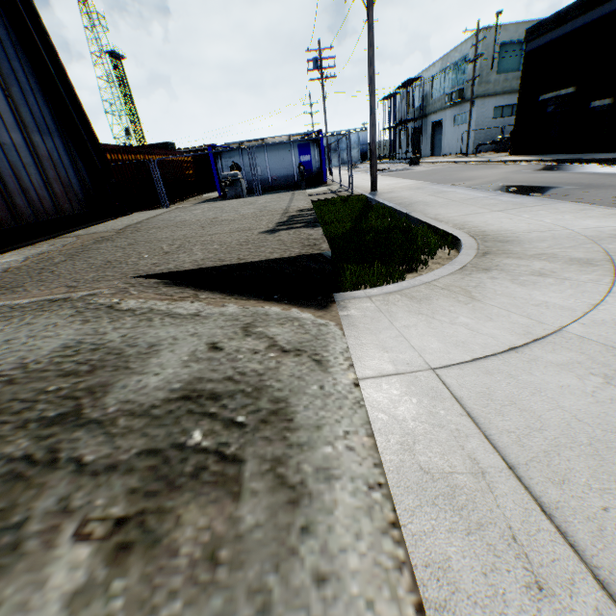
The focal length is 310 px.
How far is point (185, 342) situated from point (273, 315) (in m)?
0.84

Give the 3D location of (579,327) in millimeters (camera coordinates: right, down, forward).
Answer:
(2060, 150, 2334)

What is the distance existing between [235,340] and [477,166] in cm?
2244

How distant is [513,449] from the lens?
1495mm

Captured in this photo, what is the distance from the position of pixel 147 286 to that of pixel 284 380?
1.98 metres

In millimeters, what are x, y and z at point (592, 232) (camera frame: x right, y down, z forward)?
(4015, -1067, 4348)

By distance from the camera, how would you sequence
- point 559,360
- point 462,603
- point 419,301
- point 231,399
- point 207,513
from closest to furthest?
point 462,603, point 207,513, point 231,399, point 559,360, point 419,301

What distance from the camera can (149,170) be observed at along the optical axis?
52.0 feet

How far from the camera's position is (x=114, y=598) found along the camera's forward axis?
0.96 m

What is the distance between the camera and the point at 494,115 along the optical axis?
98.1ft

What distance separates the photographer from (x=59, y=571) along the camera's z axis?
3.31 ft

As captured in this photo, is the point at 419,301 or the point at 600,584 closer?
the point at 600,584

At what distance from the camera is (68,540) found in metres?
1.09

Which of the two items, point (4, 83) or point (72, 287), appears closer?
point (72, 287)

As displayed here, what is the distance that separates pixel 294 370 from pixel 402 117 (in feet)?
159

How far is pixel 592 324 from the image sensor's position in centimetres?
235

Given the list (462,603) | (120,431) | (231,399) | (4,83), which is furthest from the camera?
(4,83)

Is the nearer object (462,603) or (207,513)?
(462,603)

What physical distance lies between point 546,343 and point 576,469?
1.09 m

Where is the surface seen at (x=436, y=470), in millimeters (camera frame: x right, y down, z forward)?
(605, 763, 1449)

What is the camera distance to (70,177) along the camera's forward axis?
8281 mm

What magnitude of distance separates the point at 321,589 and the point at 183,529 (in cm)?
54

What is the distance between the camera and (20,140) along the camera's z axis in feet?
22.6
